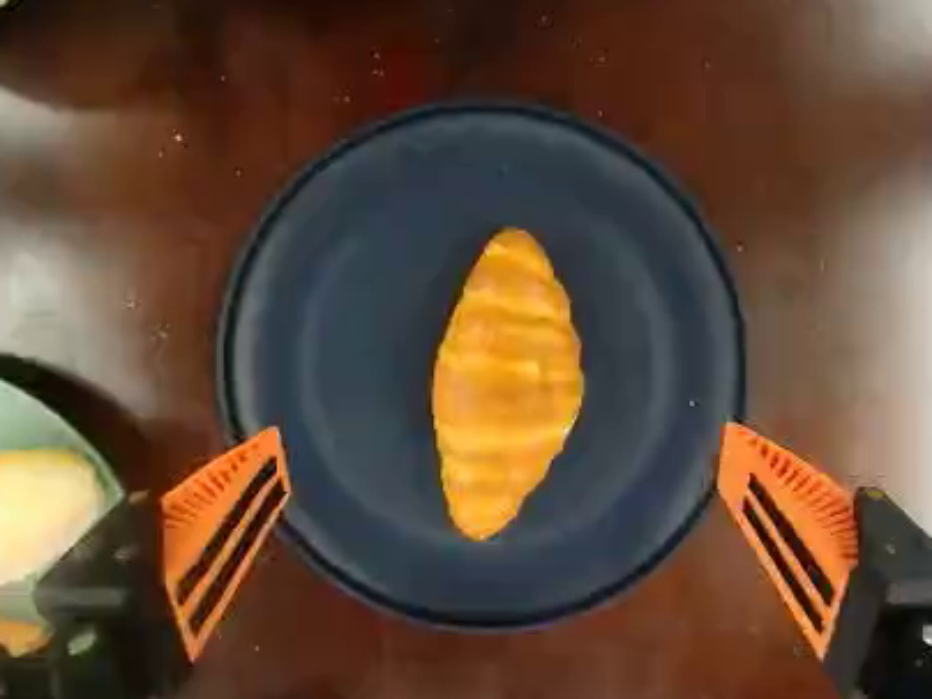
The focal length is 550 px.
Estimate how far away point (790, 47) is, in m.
0.262
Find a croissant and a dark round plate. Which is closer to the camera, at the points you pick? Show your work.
Croissant: pixel (508, 370), depth ≈ 23.2 cm
Dark round plate: pixel (349, 273), depth ≈ 27.7 cm
Depths: 23.2 < 27.7
Closer to the camera: croissant
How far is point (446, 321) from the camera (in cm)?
27.7
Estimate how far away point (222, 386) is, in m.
0.271
